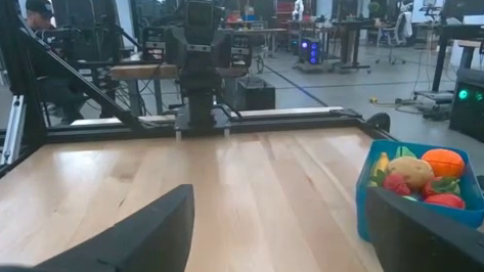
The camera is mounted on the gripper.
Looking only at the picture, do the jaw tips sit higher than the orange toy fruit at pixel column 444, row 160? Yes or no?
no
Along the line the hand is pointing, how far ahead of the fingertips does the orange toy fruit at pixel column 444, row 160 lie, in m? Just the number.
0.323
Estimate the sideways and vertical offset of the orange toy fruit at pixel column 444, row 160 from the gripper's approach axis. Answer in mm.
260 right and 109 down
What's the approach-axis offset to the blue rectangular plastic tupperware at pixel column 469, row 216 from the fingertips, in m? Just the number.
0.200
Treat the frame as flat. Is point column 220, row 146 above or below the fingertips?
above
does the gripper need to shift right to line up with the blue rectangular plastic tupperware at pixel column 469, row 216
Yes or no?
yes
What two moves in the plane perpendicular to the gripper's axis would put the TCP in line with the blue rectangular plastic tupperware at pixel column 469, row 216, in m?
0.219 right and 0.123 down
